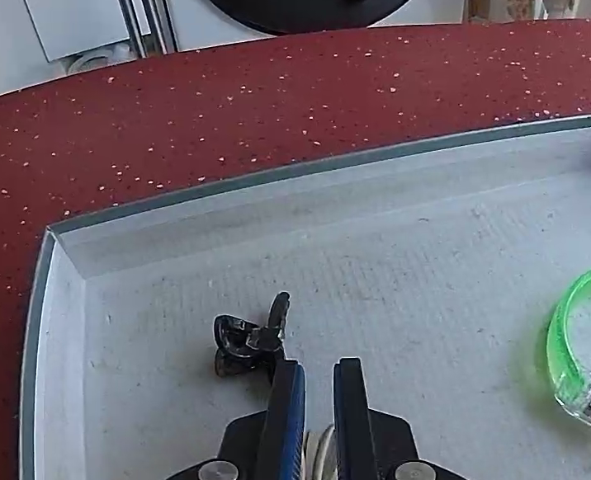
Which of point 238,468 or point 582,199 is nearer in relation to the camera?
point 238,468

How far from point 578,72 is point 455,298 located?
211 mm

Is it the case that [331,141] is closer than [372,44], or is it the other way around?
[331,141]

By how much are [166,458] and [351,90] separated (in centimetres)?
22.2

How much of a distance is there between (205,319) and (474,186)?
131 mm

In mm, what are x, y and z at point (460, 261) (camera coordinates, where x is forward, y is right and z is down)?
(201, 68, 9)

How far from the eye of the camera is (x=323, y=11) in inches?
36.14

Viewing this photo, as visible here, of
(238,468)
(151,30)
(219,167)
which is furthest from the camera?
(151,30)

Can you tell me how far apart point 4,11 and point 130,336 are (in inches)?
31.03

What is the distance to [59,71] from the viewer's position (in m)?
0.93

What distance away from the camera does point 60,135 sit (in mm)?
294

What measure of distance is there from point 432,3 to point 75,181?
0.92 metres

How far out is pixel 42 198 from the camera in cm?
25.8

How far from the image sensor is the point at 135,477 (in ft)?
0.52

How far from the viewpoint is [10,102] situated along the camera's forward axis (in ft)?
1.07

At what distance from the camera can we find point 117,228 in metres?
0.20

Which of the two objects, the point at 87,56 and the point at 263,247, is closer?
the point at 263,247

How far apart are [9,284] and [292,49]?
22.8cm

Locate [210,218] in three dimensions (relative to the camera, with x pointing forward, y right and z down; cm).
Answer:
(20.4, -3.4, -0.8)

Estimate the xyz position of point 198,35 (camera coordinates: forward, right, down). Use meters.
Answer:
(0.925, -0.192, -0.397)

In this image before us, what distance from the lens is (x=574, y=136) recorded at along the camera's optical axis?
0.21m

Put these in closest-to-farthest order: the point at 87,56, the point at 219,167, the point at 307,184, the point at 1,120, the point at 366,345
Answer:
the point at 366,345, the point at 307,184, the point at 219,167, the point at 1,120, the point at 87,56

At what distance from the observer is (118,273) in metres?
0.21
